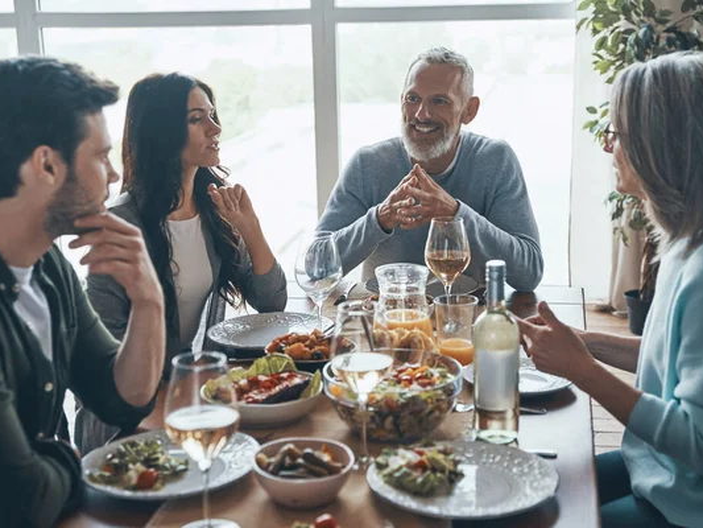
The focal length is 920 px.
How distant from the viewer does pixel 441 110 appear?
9.22 feet

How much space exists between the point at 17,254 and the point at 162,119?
1.06m

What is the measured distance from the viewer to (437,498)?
3.90 ft

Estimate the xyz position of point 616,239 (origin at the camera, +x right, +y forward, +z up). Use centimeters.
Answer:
(127, 439, 12)

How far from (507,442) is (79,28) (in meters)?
4.11

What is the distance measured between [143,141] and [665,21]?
2.47 metres

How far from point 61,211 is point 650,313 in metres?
0.99

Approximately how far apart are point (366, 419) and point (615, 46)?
9.87 ft

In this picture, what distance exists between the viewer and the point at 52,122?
134 centimetres

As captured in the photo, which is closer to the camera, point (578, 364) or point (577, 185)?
point (578, 364)

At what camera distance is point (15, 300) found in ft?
4.34

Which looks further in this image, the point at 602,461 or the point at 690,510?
the point at 602,461

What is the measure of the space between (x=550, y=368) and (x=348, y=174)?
147cm

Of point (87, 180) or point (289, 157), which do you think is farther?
point (289, 157)

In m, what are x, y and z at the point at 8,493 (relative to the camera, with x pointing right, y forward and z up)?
(-0.43, 1.15, -0.29)

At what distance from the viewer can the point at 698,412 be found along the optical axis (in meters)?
1.35

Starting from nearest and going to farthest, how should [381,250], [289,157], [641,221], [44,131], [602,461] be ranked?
[44,131] → [602,461] → [381,250] → [641,221] → [289,157]

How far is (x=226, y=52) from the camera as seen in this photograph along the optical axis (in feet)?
15.7

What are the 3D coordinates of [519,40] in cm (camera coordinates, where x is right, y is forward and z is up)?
(83, 454, 111)

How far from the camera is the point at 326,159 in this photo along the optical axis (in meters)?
4.69

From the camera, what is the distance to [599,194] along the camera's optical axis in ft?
14.6

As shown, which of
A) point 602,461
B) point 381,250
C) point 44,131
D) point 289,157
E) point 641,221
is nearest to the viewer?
point 44,131

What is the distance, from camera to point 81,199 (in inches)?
54.3
